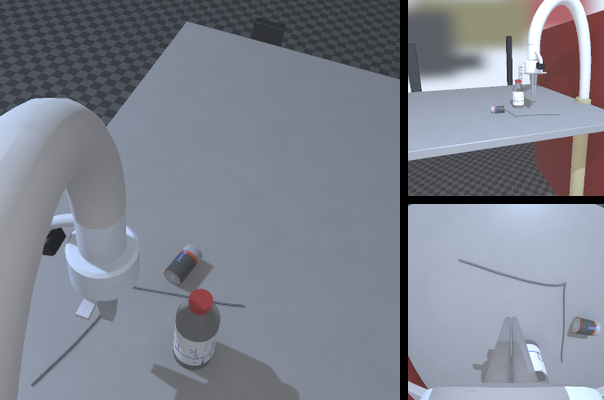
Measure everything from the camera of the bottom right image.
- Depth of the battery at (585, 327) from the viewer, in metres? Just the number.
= 0.192
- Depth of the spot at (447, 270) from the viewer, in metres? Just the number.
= 0.201
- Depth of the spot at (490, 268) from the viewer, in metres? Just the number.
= 0.198
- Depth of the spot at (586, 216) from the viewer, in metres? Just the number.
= 0.155
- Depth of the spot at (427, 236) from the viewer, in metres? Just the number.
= 0.181
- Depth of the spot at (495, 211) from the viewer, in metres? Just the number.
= 0.166
